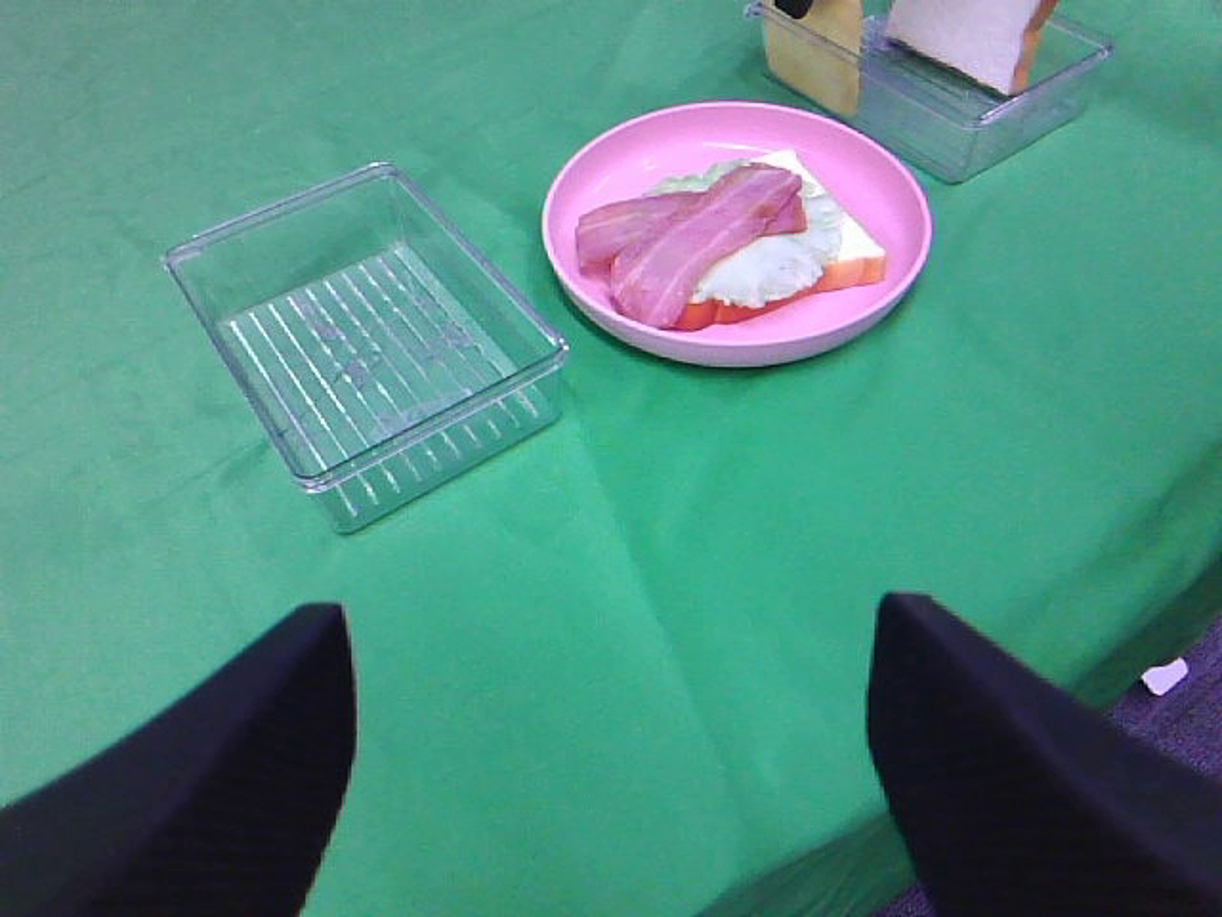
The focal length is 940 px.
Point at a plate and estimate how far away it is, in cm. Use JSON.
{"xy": [652, 148], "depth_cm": 58.0}
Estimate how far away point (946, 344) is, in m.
0.489
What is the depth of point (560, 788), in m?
0.351
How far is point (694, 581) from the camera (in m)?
0.405
